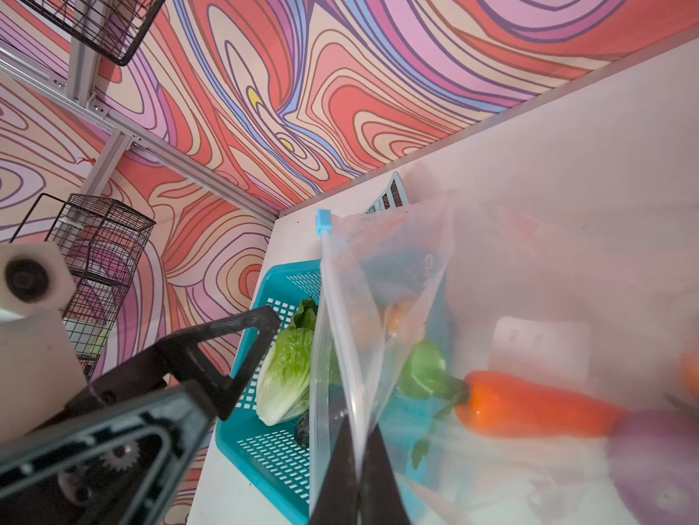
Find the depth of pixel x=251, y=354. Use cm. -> 19.7 centimeters
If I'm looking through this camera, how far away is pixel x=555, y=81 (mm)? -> 385 millimeters
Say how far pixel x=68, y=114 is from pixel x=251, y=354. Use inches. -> 29.1 inches
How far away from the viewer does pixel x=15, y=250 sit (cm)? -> 14.3 centimeters
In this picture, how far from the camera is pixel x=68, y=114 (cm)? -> 61.5 centimeters
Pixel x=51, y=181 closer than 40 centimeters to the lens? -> No
